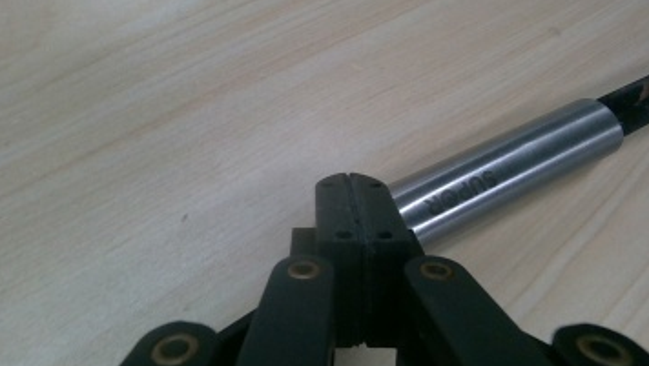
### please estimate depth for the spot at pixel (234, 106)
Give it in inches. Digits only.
5.1

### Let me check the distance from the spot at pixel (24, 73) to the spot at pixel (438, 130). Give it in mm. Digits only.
136

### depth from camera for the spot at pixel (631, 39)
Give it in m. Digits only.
0.191

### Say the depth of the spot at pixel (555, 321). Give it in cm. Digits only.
12.6

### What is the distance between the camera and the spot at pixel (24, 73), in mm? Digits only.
116

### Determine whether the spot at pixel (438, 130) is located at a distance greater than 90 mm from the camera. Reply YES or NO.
YES

